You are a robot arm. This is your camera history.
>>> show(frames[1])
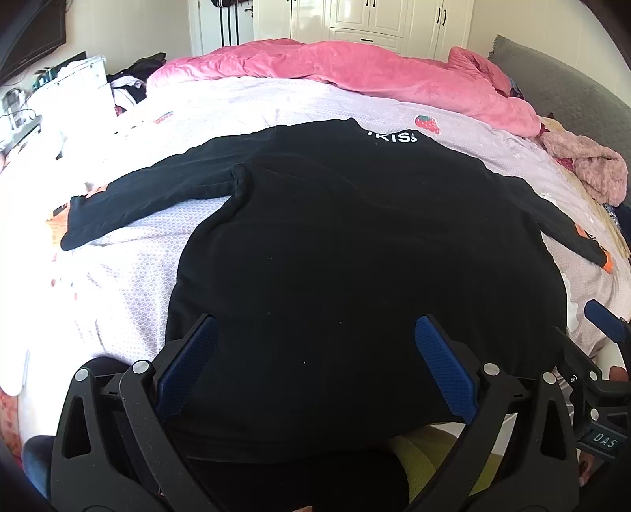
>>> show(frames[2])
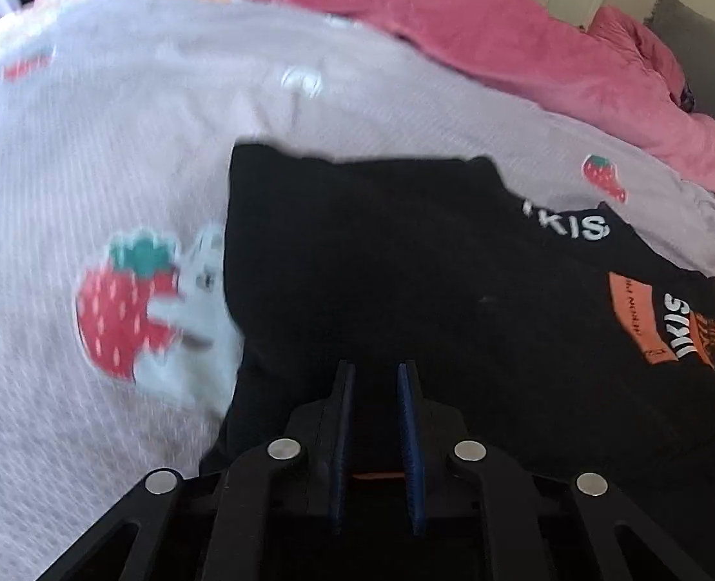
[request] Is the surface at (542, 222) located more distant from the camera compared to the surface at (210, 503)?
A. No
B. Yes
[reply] B
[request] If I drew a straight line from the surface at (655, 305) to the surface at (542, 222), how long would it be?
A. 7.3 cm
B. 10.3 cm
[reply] B
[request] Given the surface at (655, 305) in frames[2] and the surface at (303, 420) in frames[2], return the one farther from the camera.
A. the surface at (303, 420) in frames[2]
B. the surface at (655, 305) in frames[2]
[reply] B
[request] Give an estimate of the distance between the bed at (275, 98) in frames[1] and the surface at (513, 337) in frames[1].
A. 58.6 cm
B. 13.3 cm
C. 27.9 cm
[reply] A
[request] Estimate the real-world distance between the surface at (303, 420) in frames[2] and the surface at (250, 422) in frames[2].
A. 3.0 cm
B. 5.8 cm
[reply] A
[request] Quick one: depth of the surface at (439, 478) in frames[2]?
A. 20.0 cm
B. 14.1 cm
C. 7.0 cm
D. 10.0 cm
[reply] C
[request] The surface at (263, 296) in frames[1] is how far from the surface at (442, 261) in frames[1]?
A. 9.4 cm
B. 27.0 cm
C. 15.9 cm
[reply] C
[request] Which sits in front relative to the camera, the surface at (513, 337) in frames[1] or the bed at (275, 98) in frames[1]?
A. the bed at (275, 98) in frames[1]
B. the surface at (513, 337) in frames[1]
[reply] B
